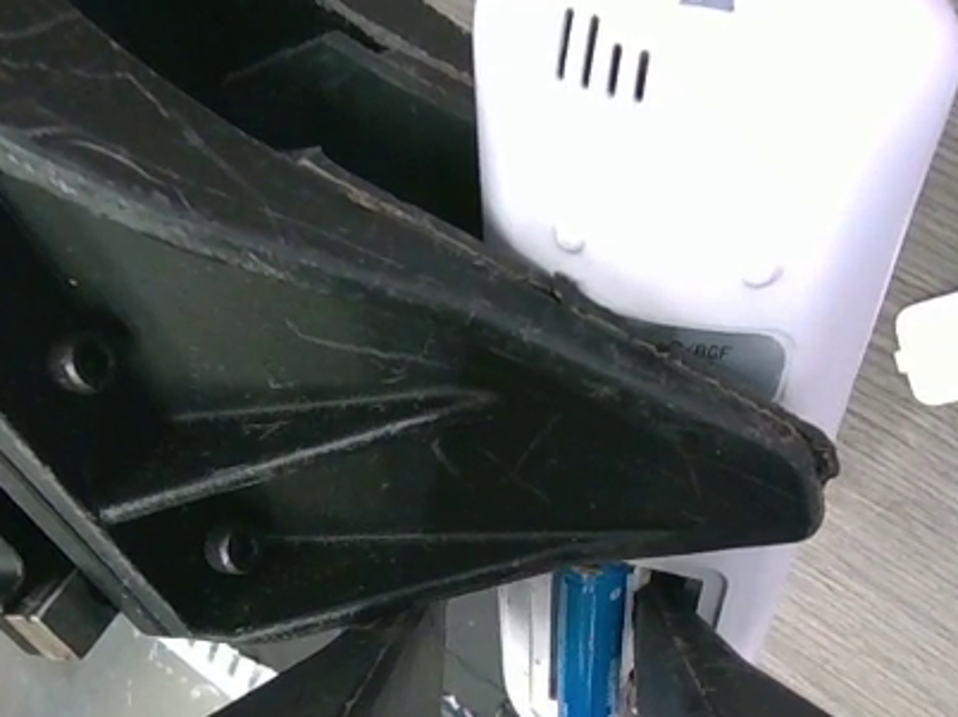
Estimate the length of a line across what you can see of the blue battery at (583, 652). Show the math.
True size: about 1.0 cm
Opposite edges: (553, 650), (619, 655)
Size in pixels = sqrt((619 - 553)^2 + (655 - 650)^2) = 66 px
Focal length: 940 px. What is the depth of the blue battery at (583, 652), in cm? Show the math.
Distance from the camera = focal length * true size / size in pixels = 940 * 1.0 / 66 = 14.2 cm
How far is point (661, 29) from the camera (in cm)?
8.0
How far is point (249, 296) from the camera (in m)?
0.092
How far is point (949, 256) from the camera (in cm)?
23.5
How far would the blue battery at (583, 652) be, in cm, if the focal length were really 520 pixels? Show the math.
Distance from the camera = focal length * true size / size in pixels = 520 * 1.0 / 66 = 7.9 cm
